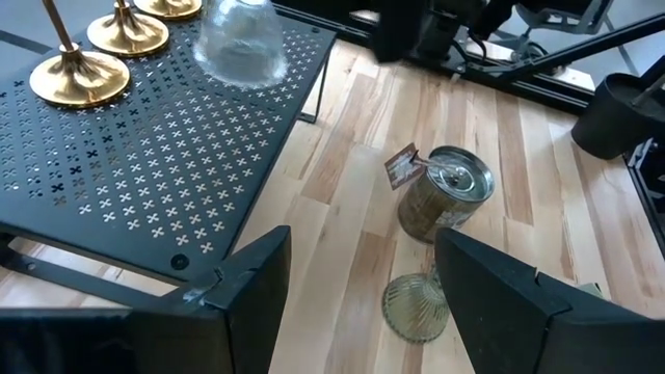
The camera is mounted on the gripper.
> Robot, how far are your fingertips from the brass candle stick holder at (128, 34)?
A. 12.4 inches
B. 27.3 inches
A. 12.4 inches
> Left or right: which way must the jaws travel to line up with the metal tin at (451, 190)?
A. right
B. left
A. right
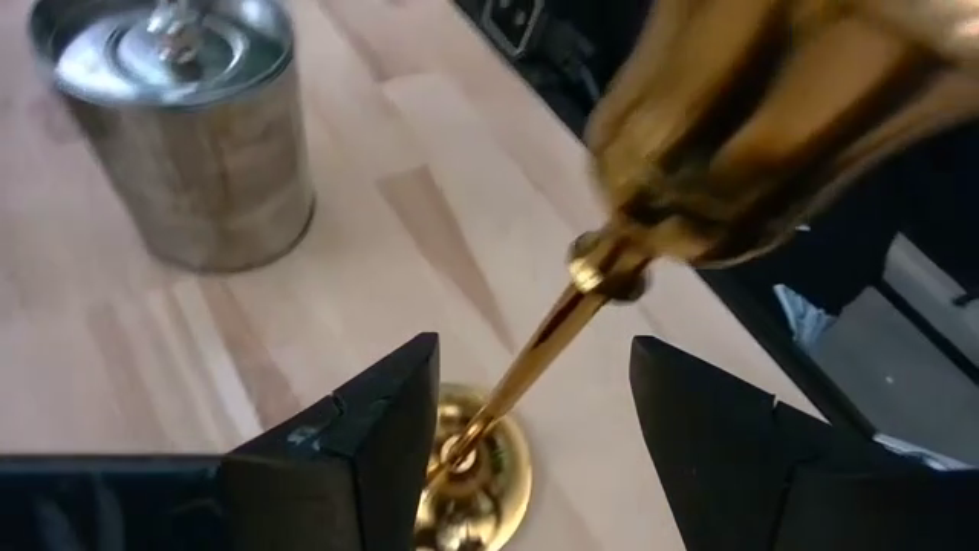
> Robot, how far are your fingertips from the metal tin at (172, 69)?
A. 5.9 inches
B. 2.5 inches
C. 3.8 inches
A. 5.9 inches
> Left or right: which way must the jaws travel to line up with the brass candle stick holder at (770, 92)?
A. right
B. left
A. right
